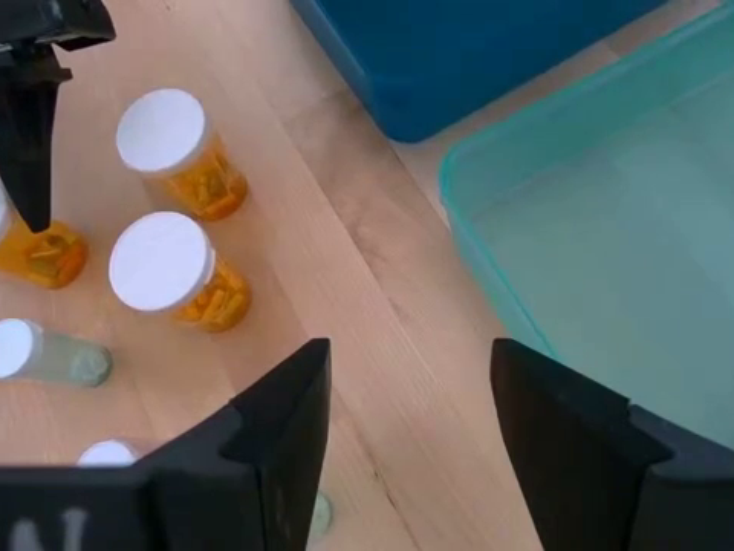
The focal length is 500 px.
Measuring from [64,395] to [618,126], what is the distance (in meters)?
0.33

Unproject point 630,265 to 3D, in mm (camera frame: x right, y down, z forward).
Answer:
(130, -5, 244)

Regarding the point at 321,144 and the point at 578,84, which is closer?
the point at 578,84

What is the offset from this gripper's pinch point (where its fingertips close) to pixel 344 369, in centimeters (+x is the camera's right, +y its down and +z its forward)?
(-2.0, 2.8, 13.6)

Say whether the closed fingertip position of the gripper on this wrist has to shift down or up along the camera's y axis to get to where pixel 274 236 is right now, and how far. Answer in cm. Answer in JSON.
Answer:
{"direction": "up", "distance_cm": 4.0}

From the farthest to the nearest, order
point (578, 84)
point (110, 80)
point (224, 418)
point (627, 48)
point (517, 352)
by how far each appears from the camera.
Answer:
point (110, 80), point (627, 48), point (578, 84), point (517, 352), point (224, 418)

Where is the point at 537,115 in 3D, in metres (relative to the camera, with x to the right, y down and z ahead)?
(0.072, -0.068, 0.209)

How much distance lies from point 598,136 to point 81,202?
297mm

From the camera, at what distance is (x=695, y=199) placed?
25.0cm

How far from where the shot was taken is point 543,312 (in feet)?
0.79

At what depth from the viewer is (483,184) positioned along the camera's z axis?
24.4 cm

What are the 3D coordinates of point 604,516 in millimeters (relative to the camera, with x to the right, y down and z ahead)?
(31, 32, 65)

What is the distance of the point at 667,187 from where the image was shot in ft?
0.83

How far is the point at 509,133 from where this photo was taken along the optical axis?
0.21 meters

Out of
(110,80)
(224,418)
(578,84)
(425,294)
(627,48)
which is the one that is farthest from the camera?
(110,80)

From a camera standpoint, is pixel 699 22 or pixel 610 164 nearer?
pixel 699 22

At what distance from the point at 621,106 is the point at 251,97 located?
0.21 meters

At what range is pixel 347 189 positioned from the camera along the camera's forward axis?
275mm

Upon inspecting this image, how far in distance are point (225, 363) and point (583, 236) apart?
194 millimetres

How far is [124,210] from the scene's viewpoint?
0.29 m

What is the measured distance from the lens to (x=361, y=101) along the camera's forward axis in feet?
0.95

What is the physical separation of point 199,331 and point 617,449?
23.3cm

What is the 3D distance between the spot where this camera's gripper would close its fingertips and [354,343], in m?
0.14

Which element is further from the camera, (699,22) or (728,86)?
(728,86)

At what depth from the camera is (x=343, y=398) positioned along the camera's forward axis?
0.24 meters

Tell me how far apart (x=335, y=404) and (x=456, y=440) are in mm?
59

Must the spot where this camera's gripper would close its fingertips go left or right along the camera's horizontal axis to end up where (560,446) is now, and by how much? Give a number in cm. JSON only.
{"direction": "right", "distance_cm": 2.0}
